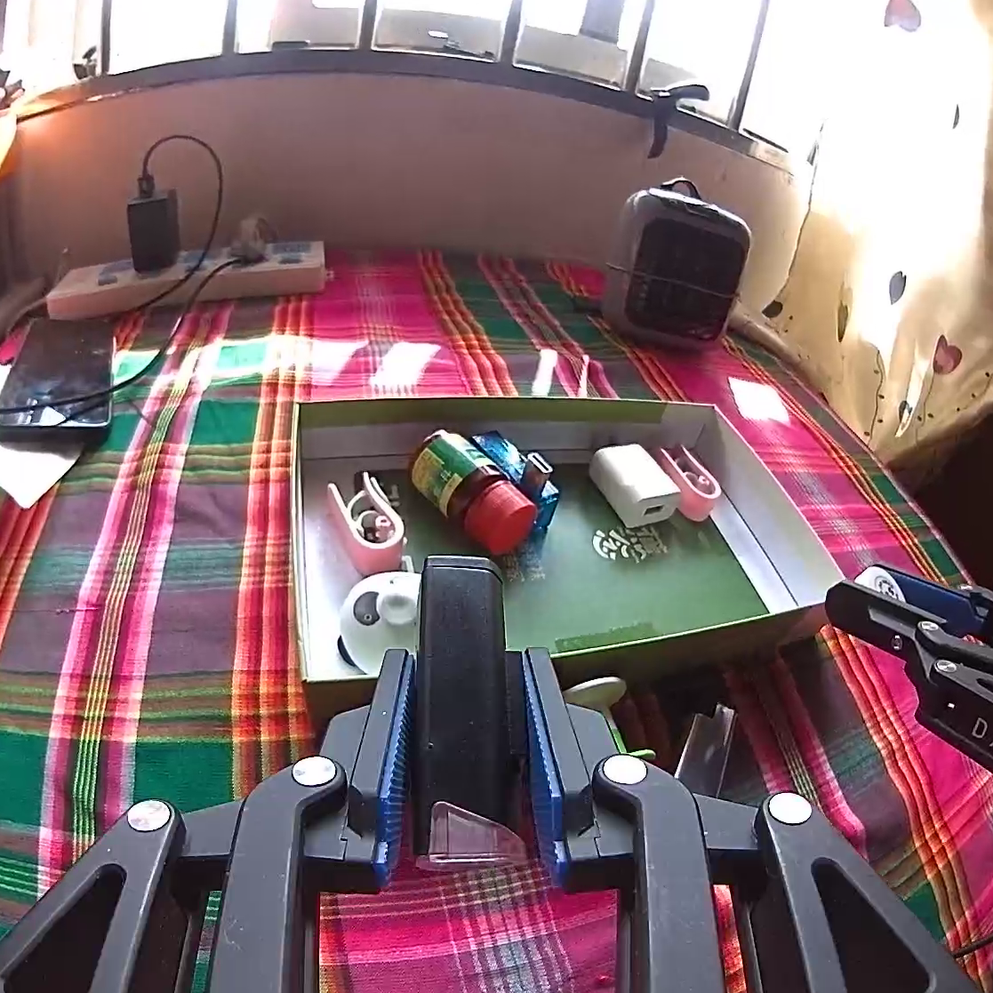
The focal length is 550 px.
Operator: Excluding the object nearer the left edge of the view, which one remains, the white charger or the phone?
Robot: The white charger.
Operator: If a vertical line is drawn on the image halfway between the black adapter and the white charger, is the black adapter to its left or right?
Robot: Left.
